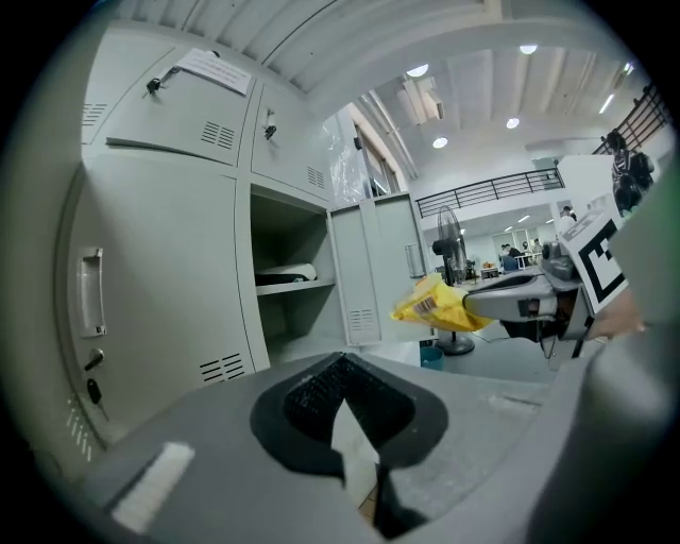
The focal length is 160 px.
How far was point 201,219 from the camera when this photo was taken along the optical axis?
0.199 m

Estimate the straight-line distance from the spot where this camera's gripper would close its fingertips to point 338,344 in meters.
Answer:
0.411

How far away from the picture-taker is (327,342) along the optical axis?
51.5cm

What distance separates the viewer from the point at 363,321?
453mm

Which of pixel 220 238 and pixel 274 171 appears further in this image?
pixel 274 171

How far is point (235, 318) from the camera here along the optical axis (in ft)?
0.748

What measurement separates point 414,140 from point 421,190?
170.4cm

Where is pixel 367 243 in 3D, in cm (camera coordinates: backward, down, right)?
(-44.3, -8.7, 7.1)

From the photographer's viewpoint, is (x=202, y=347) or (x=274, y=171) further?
(x=274, y=171)

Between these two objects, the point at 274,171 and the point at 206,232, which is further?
the point at 274,171

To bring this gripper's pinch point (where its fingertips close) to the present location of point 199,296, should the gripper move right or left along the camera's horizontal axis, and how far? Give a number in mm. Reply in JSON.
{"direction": "left", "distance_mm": 215}

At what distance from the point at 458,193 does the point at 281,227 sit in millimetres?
6115

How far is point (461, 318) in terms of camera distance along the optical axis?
16.1 cm

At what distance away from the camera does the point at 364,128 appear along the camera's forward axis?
302.4 centimetres

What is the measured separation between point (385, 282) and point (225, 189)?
423 millimetres

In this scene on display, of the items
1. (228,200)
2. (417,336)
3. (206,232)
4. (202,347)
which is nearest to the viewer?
(202,347)

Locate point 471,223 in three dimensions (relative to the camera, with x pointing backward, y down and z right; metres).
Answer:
(-4.356, -1.694, 4.287)

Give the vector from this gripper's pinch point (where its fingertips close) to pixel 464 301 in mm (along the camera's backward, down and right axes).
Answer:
(-56, -21, 141)

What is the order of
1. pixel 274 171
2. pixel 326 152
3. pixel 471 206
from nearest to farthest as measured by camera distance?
pixel 274 171
pixel 326 152
pixel 471 206

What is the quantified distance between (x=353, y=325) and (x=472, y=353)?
1516 millimetres

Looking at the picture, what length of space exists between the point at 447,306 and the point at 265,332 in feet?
2.314

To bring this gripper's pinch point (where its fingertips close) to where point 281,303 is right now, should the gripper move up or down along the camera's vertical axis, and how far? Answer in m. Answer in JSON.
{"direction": "down", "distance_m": 0.085}

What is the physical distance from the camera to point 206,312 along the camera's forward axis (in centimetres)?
19.2

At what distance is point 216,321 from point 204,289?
5.1cm

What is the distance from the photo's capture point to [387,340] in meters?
0.426

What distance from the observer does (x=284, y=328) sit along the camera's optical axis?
72.4cm

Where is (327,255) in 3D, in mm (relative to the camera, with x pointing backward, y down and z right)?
(-539, -65, -48)
